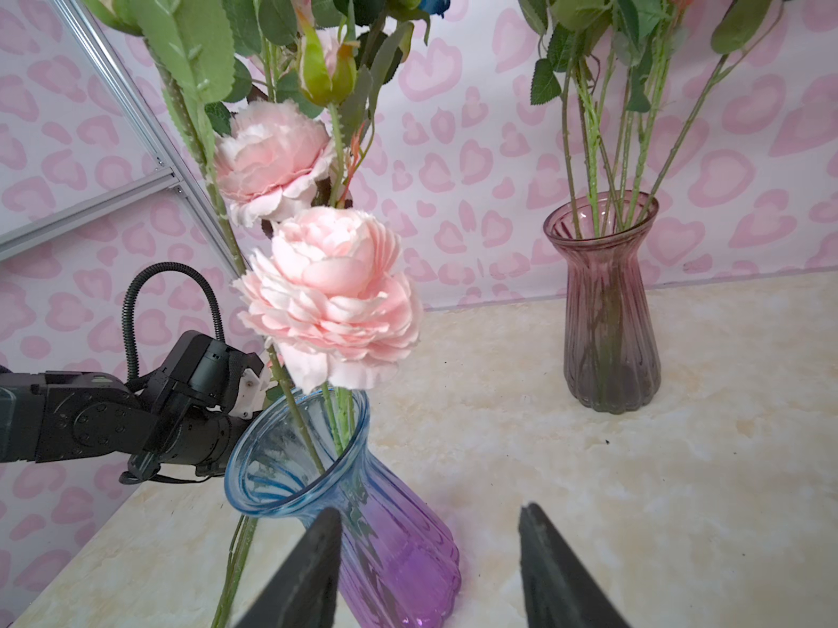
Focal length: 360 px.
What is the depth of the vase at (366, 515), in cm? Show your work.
True size ≈ 22.4 cm
Endpoints: (261, 413), (454, 600)
Size in the image = √((454 - 261)² + (600 - 413)²) = 269 px
Distance from the camera = focal length · true size / size in the image = 360 · 22.4 / 269 = 30.0 cm
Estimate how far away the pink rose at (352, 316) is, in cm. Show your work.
True size ≈ 7.0 cm
Endpoints: (276, 229), (397, 367)
Size in the image = √((397 - 276)² + (367 - 229)²) = 184 px
Distance from the camera = focal length · true size / size in the image = 360 · 7.0 / 184 = 13.7 cm
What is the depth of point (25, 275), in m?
0.58
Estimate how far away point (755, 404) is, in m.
0.37
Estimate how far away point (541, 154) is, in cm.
53.6
